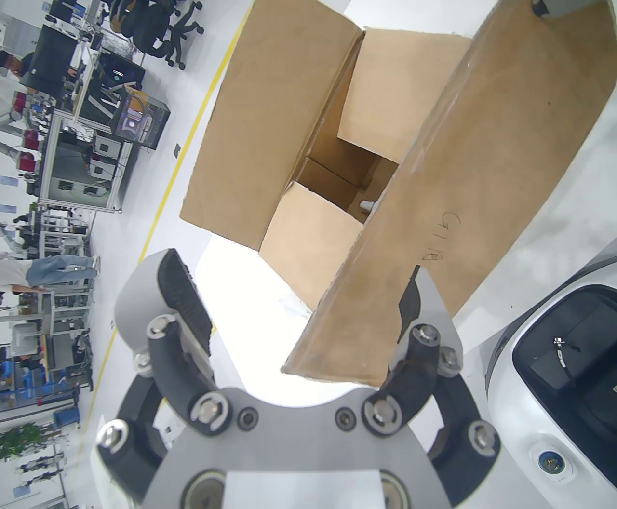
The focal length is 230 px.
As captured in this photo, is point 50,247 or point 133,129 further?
point 50,247

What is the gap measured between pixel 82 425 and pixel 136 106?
6155mm

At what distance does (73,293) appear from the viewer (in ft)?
12.522

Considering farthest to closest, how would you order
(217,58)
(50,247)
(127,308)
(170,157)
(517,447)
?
1. (50,247)
2. (170,157)
3. (217,58)
4. (517,447)
5. (127,308)

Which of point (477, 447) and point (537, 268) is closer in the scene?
point (477, 447)

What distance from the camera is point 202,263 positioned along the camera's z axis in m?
0.734

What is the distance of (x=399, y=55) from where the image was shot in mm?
235

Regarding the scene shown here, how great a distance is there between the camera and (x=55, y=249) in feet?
12.923

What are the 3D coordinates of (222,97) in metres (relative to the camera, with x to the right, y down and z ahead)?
(-0.092, -0.190, 0.267)

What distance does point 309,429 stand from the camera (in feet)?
0.215

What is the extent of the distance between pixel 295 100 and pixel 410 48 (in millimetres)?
135

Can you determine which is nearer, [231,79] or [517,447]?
[231,79]

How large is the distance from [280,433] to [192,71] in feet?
9.625

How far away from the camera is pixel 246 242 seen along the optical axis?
0.351 meters

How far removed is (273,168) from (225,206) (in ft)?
0.275

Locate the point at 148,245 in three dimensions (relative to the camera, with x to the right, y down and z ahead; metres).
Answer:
(-1.688, -0.129, 2.519)

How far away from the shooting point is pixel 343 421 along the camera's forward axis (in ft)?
0.223

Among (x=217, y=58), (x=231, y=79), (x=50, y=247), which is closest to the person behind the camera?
(x=231, y=79)

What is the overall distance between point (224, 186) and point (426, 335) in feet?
0.977

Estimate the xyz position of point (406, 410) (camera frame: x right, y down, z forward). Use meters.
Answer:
(0.034, 0.050, 0.072)

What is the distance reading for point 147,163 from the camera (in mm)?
2641

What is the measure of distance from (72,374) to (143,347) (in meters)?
5.828

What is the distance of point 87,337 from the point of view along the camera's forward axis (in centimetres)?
404.9
